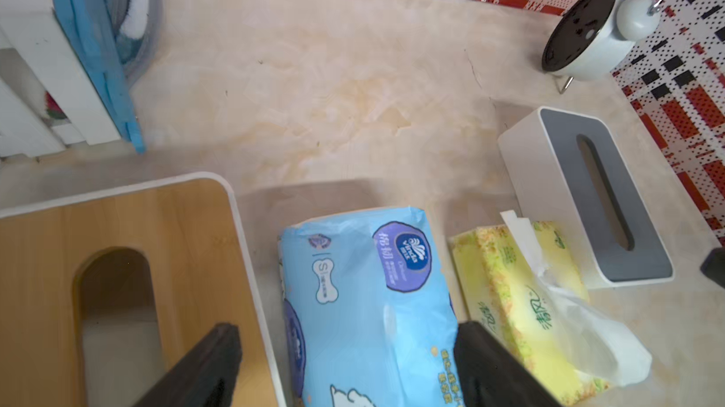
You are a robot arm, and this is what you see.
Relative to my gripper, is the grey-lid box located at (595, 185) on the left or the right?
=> right
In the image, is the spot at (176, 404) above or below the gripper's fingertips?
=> Below
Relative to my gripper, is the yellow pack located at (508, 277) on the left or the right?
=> right
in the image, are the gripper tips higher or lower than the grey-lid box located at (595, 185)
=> Lower
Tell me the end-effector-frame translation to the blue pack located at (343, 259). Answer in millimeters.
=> 1 left, 37 down and 76 forward
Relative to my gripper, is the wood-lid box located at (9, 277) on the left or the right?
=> left
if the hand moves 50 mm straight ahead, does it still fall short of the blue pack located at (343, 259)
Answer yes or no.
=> Yes
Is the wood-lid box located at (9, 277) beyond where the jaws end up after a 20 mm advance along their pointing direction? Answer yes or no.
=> Yes
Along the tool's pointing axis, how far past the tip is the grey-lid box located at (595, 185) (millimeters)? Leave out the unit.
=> 210
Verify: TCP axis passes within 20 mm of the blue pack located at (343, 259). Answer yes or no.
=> No
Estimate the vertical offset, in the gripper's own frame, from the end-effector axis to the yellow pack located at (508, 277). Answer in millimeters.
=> 82 down
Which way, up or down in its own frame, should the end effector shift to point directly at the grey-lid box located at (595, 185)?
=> down
